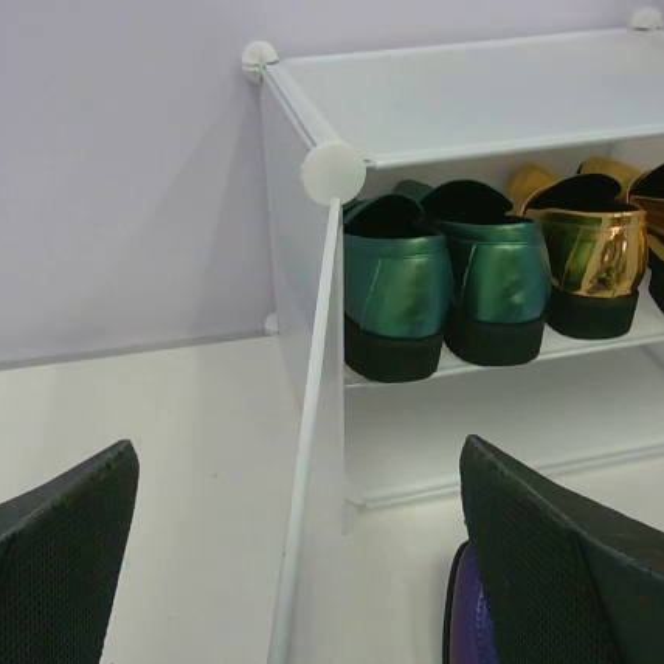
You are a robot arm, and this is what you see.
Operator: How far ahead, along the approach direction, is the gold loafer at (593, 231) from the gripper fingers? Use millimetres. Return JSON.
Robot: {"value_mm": 297}
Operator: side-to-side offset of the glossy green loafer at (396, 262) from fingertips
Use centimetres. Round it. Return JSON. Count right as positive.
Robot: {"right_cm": 7}
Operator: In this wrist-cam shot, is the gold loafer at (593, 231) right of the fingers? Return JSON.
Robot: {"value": true}
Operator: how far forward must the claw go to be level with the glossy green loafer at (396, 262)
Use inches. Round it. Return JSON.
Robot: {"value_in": 9}
